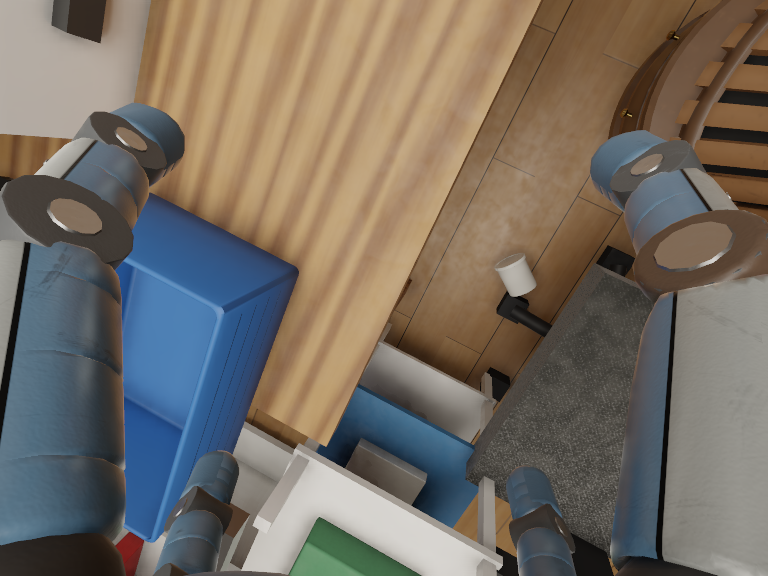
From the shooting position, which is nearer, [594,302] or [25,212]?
[25,212]

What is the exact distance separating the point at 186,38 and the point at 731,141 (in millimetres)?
912

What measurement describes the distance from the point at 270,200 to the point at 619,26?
1025mm

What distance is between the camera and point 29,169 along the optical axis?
63.5 cm

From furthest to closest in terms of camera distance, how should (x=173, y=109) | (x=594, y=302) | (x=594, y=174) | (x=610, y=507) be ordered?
(x=610, y=507), (x=594, y=302), (x=173, y=109), (x=594, y=174)

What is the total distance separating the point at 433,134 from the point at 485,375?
37.75 inches

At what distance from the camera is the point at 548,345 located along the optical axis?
2.569ft

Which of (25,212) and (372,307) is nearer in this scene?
(25,212)

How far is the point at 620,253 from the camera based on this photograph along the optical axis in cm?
110.4

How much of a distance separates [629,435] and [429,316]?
50.68 inches

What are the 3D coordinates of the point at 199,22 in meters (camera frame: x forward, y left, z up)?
(0.507, 0.233, 0.335)

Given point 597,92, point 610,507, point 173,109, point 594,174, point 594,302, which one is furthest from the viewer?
point 597,92

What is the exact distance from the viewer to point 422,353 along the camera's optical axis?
4.546 feet

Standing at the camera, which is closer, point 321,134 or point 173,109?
point 321,134

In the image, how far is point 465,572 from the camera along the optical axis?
0.69 meters

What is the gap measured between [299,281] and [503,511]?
1.36m

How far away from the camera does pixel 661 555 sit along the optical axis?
0.05 metres

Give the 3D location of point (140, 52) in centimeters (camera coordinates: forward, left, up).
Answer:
(53.4, 32.4, 31.3)

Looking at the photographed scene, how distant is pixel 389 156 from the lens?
1.631 ft

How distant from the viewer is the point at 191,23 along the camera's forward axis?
0.51 m

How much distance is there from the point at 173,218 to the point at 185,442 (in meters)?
0.29

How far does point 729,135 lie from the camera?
2.417 ft

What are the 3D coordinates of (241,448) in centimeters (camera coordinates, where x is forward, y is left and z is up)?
(160.3, 56.8, -64.0)
